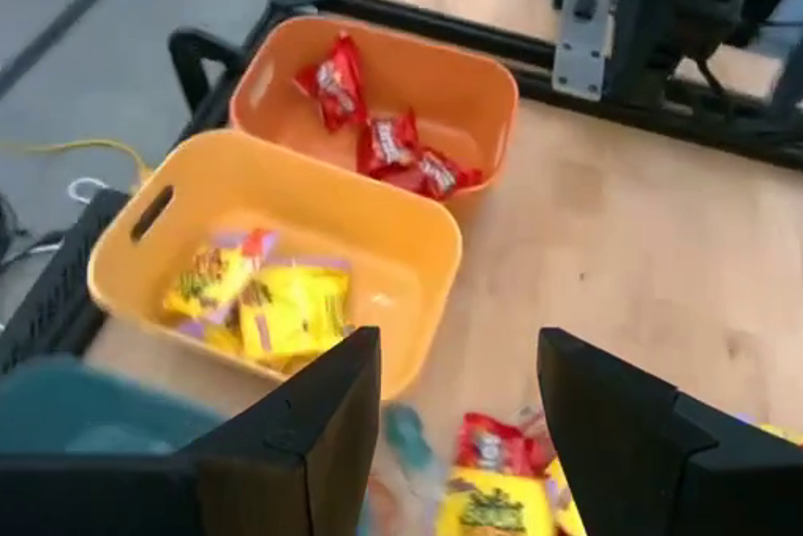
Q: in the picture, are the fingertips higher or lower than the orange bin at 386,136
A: The fingertips are lower in the picture.
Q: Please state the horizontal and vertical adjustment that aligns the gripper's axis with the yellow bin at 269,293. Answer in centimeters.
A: Move the gripper 11.8 cm to the left and 8.7 cm down.
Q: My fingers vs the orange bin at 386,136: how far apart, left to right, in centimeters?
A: Best guess: 4.4 cm to the left.
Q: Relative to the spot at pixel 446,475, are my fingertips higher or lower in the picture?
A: The fingertips are higher in the picture.
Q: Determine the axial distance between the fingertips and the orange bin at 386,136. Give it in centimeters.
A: 35.9 cm or so.
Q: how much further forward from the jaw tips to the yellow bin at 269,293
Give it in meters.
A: The yellow bin at 269,293 is 0.229 m ahead.
